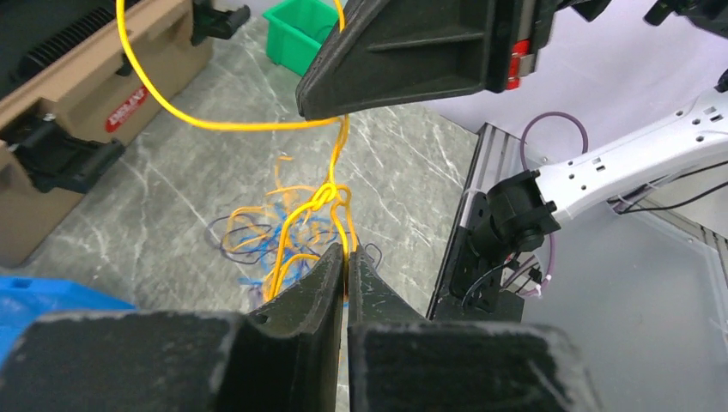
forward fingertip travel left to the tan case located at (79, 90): 20 cm.
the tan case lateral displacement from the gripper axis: Left: 24 cm.
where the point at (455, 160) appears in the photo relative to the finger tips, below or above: Above.
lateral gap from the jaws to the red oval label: Left: 28 cm.
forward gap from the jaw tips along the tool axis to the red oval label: 29 cm.
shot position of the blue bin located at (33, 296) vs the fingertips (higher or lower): Lower.
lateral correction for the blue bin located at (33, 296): Left.
